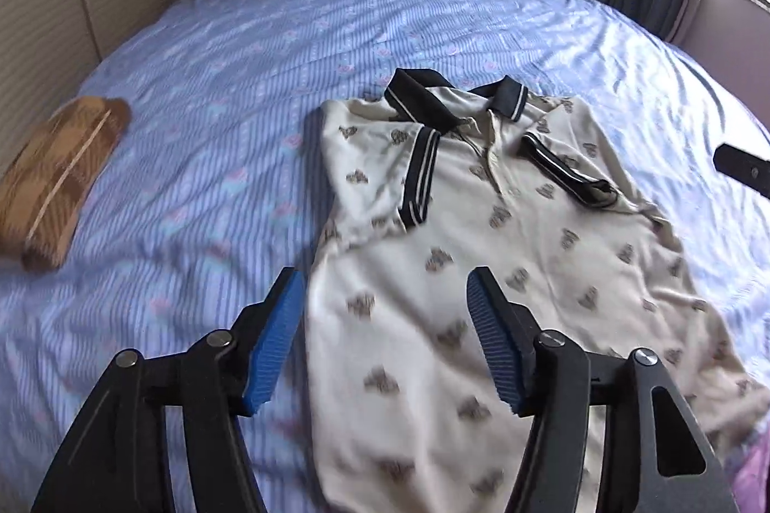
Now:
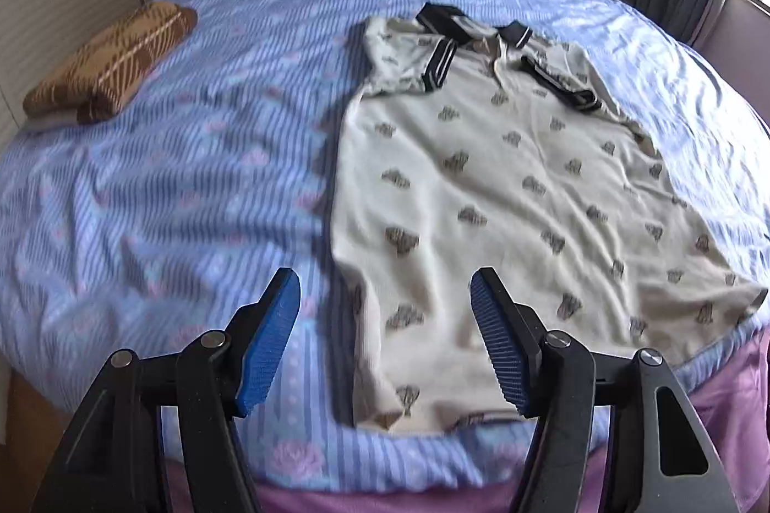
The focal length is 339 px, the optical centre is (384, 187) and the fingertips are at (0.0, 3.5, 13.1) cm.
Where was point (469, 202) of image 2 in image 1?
[469, 390]
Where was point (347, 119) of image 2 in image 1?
[312, 301]
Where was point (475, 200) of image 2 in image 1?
[476, 384]
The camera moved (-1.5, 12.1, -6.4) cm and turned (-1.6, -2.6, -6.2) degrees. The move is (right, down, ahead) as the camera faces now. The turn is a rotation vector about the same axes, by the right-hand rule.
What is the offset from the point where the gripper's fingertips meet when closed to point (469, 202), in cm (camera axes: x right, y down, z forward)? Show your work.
In image 1: (469, 390)
Lens distortion: too large to triangulate
Depth ~ 25.0 cm
Right of the camera = (x - centre x) * depth / focal length = (469 - 384) * 25.0 / 339 = 6.3 cm
Down from the camera = (y - centre y) * depth / focal length = (202 - 187) * 25.0 / 339 = 1.1 cm
Offset = (right, down, depth) - fingertips = (6.3, 1.1, 25.0) - (0.0, 3.5, 13.1) = (6.3, -2.4, 11.9) cm
Would closing now pinch that exact spot? no
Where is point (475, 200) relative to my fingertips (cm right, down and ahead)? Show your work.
In image 1: (476, 384)
Lens distortion: too large to triangulate
Depth ~ 25.1 cm
Right of the camera ~ 6.9 cm
Down from the camera ~ 1.0 cm
Offset = (right, down, depth) - fingertips = (6.9, 1.0, 25.1) - (0.0, 3.5, 13.1) = (6.9, -2.5, 12.0) cm
Would closing now pinch that exact spot? no
